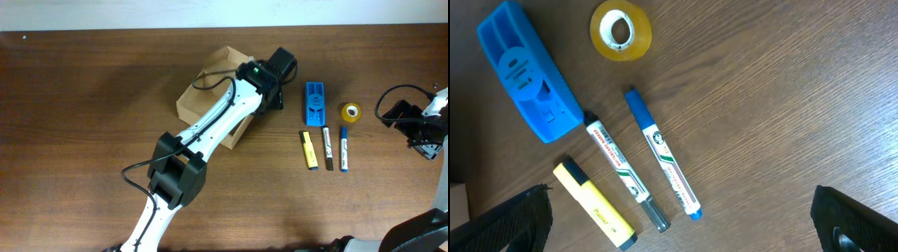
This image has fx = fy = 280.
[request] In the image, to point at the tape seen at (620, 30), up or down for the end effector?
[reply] up
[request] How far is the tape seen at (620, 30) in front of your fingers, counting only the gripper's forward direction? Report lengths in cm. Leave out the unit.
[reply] 19.8
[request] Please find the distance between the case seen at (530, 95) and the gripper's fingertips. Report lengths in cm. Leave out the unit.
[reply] 24.1
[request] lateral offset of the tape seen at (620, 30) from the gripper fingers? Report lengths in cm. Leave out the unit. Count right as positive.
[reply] -6.3
